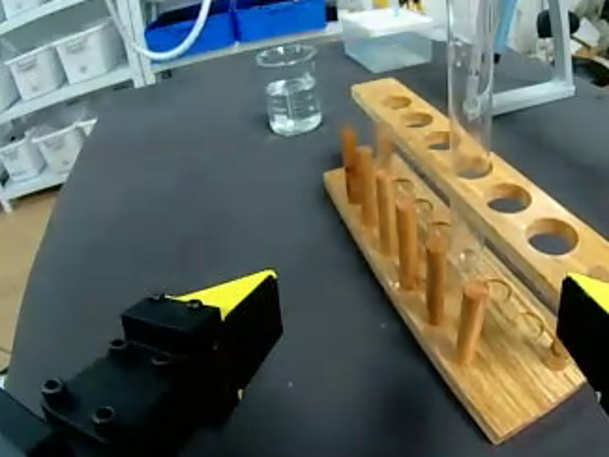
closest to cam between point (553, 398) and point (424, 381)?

point (553, 398)

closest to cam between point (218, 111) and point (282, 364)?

point (282, 364)

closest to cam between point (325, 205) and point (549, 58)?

point (325, 205)

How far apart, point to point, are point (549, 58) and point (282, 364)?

240.8 cm

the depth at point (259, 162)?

38.7 cm

